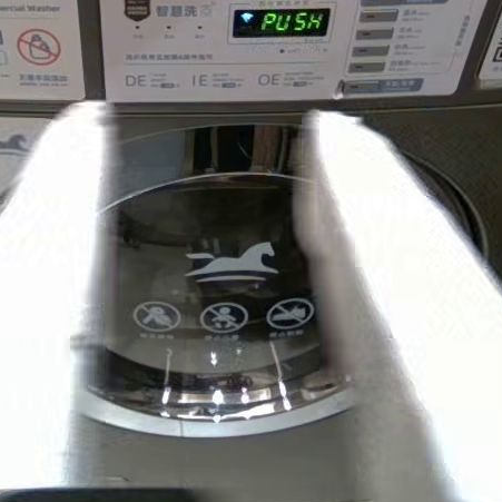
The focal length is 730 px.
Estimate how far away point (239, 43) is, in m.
0.545
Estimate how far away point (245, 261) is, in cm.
76.1
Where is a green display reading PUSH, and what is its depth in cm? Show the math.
Location: (262, 22)
Edge pixels: (233, 24), (327, 22)
Apparent size = √((327 - 233)² + (24 - 22)²) = 94 px
True size ≈ 6.9 cm
Distance = focal length × true size / apparent size = 730 × 6.9 / 94 = 53.6 cm
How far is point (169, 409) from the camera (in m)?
0.908
